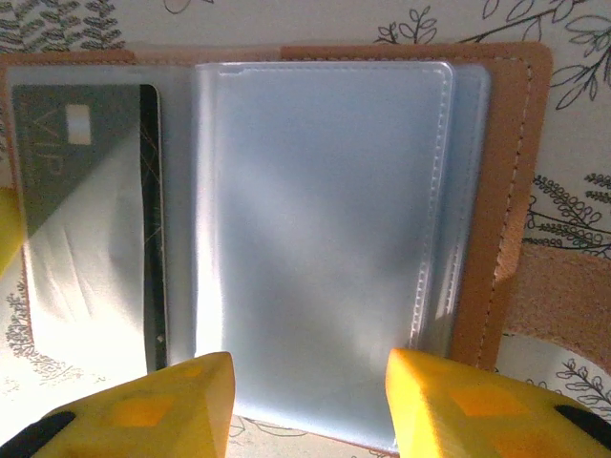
> How much higher or lower than the tool line is the vacant sleeve near (x=325, y=210), as seen by the wrist camera? In inches, please.
1.5 inches up.
> Tell me how much farther the gripper must advance to line up with the vacant sleeve near (x=325, y=210). In inches, please.
0.6 inches.
